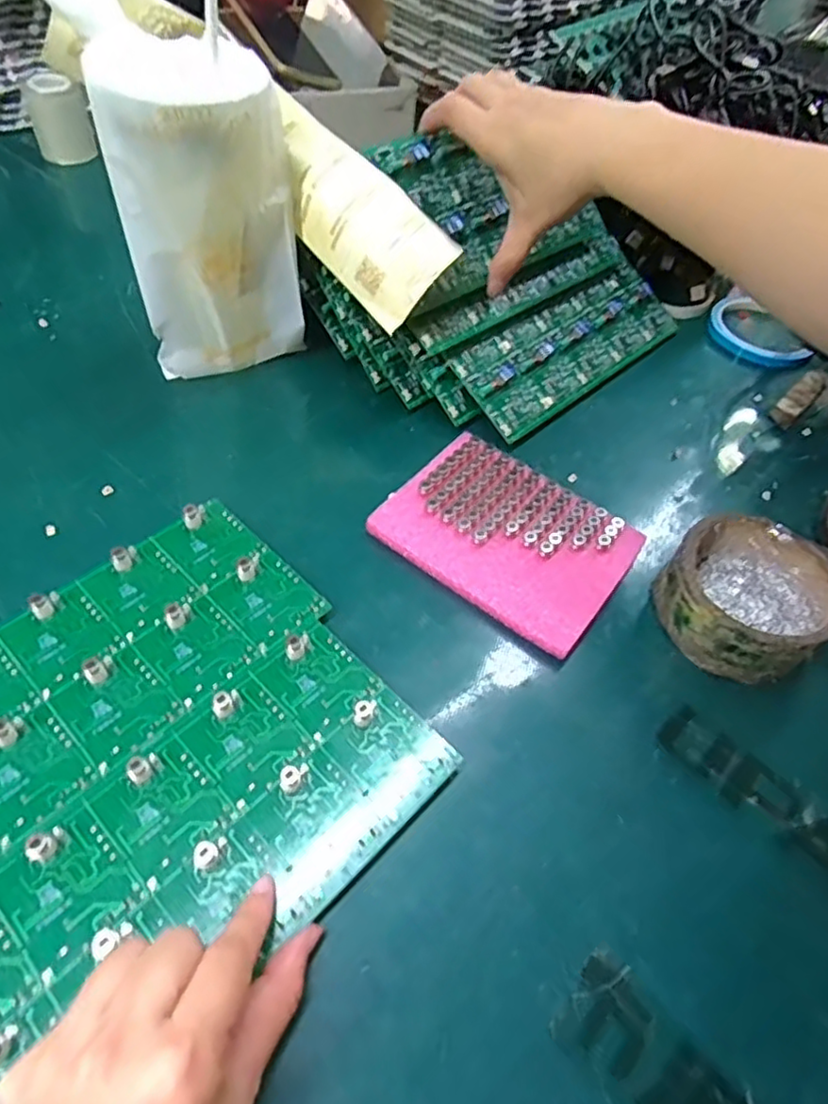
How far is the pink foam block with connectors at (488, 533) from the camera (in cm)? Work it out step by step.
Endpoints: (416, 475), (607, 602)
Physical span ≈ 14.4 cm
Span in the image = √((607 - 416)² + (602 - 475)²) = 229 px
Focal length ≈ 660 px
Distance from the camera = focal length × physical span / span in the image = 660 × 14.4 / 229 = 41.5 cm
